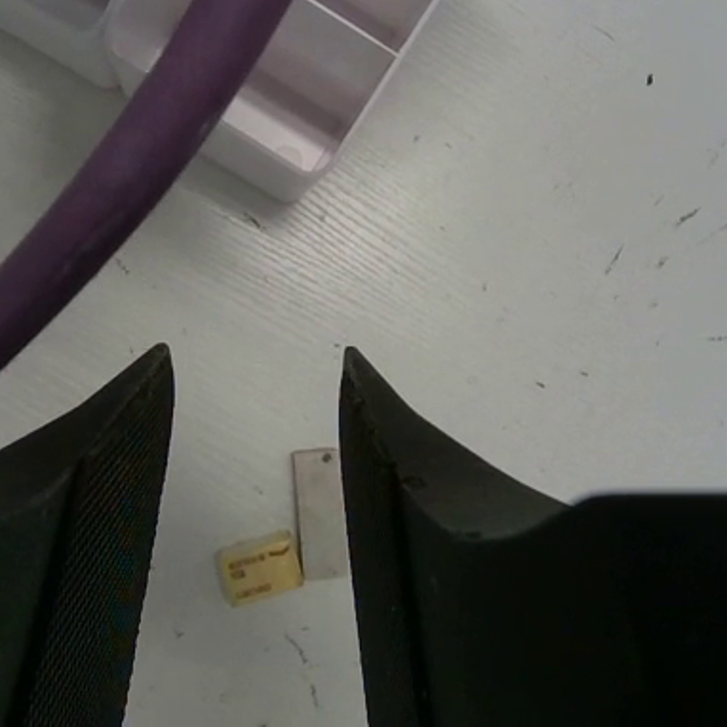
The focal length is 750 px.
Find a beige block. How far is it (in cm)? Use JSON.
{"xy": [261, 568], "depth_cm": 31.5}
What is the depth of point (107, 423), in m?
0.102
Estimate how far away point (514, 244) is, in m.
0.347
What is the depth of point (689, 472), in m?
0.349
